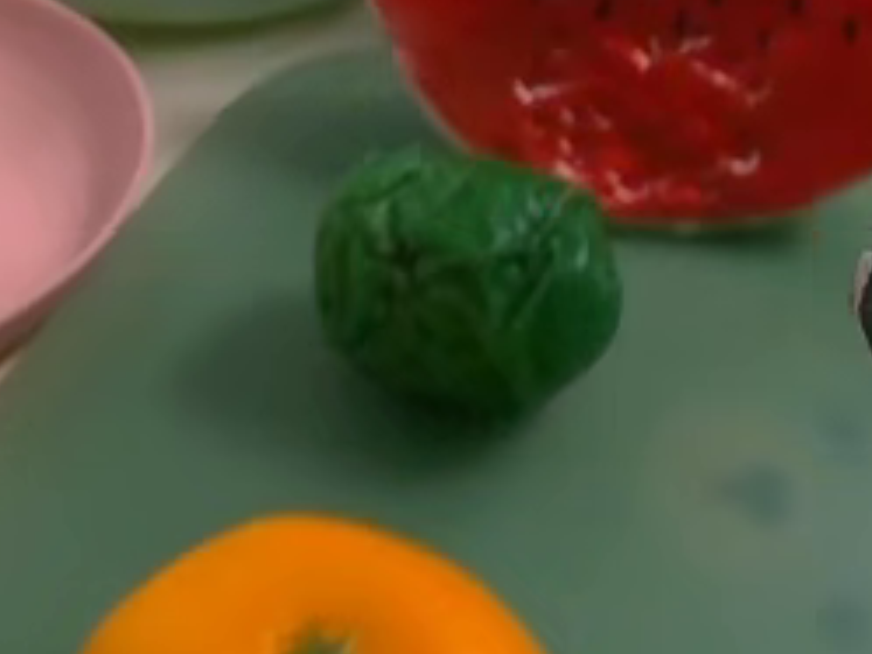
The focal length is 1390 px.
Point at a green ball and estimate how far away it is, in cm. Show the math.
Position in the image: (467, 271)
Opposite edges: (317, 246), (616, 321)
Size in the image = sqrt((616 - 317)^2 + (321 - 246)^2) = 308 px
Physical size ≈ 5.9 cm
Distance = focal length * physical size / size in the image = 1390 * 5.9 / 308 = 26.6 cm
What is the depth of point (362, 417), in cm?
28.6
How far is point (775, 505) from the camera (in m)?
0.266
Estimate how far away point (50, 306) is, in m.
0.309
